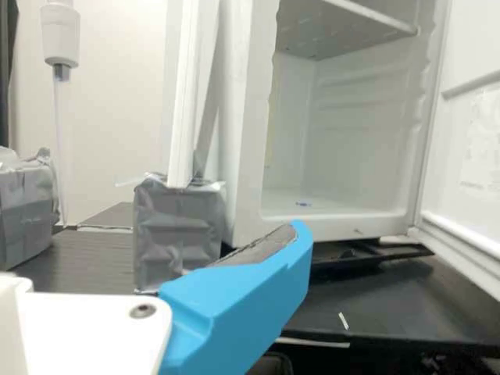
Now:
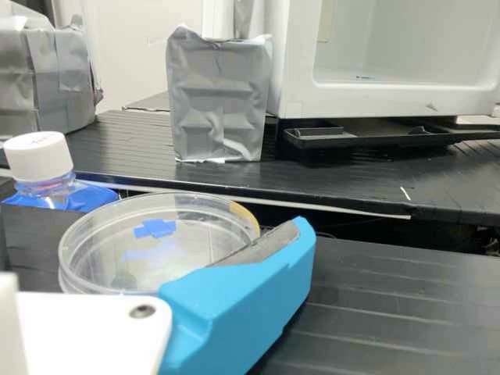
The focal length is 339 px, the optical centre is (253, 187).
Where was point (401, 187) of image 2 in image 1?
[339, 313]
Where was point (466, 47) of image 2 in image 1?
[380, 179]
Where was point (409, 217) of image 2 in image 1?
[349, 345]
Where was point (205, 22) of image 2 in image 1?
[170, 175]
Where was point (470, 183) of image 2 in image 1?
[395, 306]
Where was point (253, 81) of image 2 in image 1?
[210, 219]
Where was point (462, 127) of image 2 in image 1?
[385, 246]
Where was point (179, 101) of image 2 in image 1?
[142, 237]
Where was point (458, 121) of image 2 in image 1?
[381, 241]
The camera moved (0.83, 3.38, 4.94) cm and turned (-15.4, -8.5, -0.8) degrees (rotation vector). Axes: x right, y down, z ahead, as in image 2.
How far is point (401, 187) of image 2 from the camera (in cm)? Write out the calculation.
In image 1: (339, 313)
Lens distortion: small
With the camera's turn undone = (339, 313) rotated by (15.4, 8.5, 0.8) degrees = (387, 221)
Parallax in y = 221 - 187 = 34 px
Pixels from centre = 221 - 187 = 34 px
Depth = (focal length · move down - pixels from centre · move ahead) / parallax = (339 · 3.38 - 34 · 4.94) / 34 = (1145.82 - 167.96) / 34 = 977.86 / 34 = 28.8 cm
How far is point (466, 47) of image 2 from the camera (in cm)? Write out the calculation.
In image 1: (380, 179)
Lens distortion: small
With the camera's turn undone = (380, 179) rotated by (15.4, 8.5, 0.8) degrees = (450, 83)
Parallax in y = 83 - 47 = 36 px
Pixels from centre = 83 - 187 = -104 px
Depth = (focal length · move down - pixels from centre · move ahead) / parallax = (339 · 3.38 - (-104) · 4.94) / 36 = (1145.82 - (-513.76)) / 36 = 1659.58 / 36 = 46.1 cm
